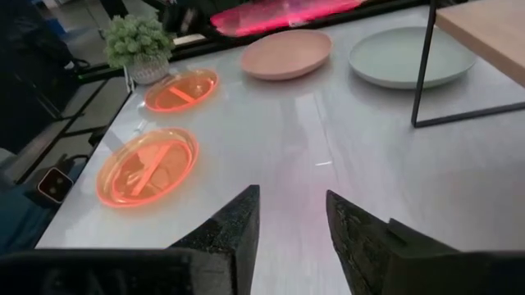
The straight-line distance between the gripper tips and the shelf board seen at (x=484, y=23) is 24.9 centimeters.
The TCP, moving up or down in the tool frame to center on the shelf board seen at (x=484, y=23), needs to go 7.7 centimeters up.
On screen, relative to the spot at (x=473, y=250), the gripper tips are higher.
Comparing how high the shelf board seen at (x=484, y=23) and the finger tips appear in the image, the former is higher.
